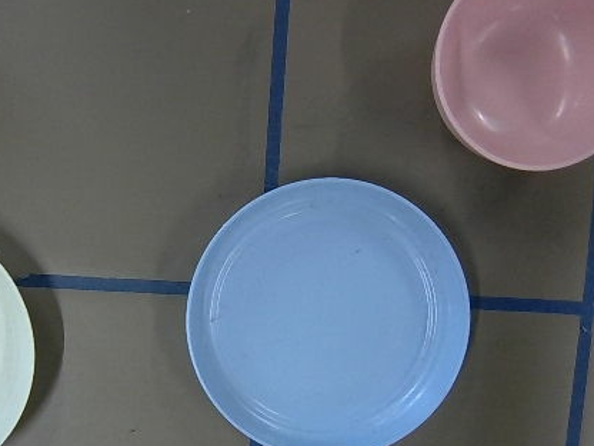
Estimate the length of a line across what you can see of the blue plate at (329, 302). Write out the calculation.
Real span ~ 20.2 cm
Edges: (187, 318), (469, 318)
Span in the image = 469 - 187 = 282 px
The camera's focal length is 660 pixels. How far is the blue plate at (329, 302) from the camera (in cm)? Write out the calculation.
Distance from the camera = focal length * real span / span in the image = 660 * 20.2 / 282 = 47.3 cm
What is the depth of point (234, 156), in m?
0.48
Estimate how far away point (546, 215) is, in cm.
48.6
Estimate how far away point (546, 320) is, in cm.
49.4
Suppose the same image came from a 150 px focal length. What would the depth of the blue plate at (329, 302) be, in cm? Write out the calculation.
Distance from the camera = focal length * real span / span in the image = 150 * 20.2 / 282 = 10.7 cm
